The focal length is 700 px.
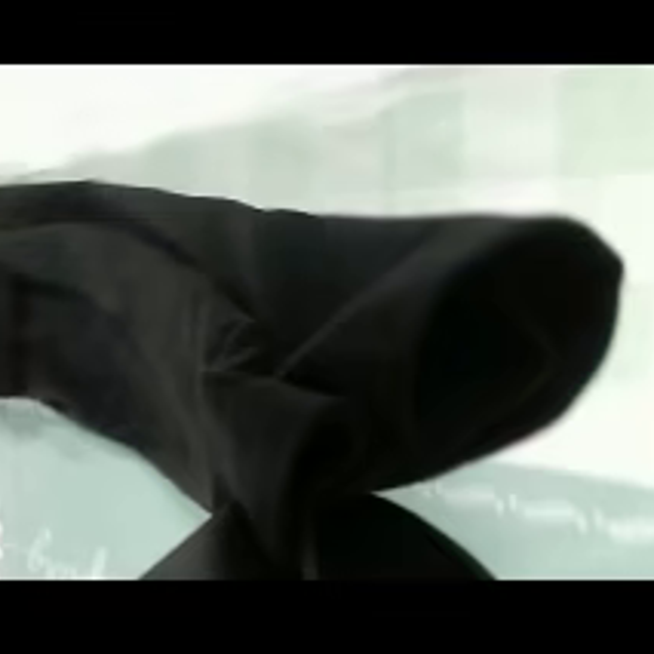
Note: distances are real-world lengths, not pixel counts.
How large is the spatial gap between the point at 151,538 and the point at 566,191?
0.325 m

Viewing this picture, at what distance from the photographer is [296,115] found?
356 mm

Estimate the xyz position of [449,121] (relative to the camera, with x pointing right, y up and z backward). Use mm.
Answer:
(52, 88, -312)

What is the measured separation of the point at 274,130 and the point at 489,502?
0.691 ft

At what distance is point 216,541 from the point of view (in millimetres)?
145

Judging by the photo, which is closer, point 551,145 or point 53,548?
point 551,145

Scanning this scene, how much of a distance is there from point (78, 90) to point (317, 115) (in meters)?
0.188

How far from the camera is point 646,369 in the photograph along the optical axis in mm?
282

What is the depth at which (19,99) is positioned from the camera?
18.99 inches

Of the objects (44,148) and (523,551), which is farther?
(44,148)

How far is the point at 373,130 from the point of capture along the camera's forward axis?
1.093 ft

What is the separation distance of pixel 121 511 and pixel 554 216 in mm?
332

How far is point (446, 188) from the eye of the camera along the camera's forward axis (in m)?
0.317

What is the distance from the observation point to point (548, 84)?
0.288 m

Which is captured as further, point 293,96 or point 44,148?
point 44,148

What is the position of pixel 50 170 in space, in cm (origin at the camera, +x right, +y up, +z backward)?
(-18.8, 10.7, -47.4)

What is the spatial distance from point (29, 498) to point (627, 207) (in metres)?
0.451

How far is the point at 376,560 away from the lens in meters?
0.137

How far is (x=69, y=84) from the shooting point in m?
0.451

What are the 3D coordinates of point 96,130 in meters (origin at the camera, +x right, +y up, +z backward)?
(-0.145, 0.124, -0.441)

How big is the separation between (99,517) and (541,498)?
12.07 inches

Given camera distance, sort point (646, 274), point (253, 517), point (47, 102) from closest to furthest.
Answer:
point (253, 517), point (646, 274), point (47, 102)

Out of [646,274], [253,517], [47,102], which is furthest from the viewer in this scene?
[47,102]
